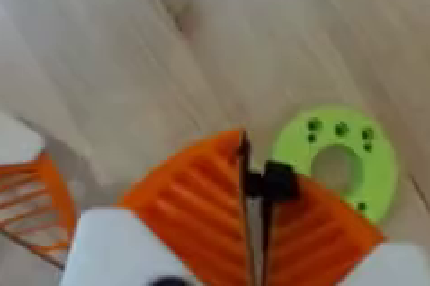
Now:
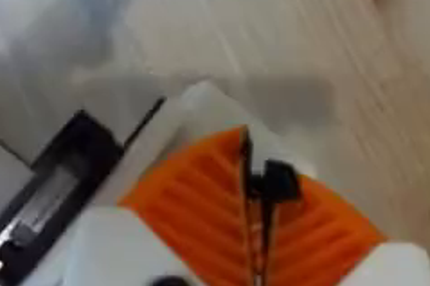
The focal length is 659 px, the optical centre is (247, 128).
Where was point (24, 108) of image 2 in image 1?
out of view
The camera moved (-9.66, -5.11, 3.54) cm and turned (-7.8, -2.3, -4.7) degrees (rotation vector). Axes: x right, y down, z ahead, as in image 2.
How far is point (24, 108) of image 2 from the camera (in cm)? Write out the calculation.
Match in image 1: out of view, so can't triangulate
Depth by eye ≈ 37.1 cm
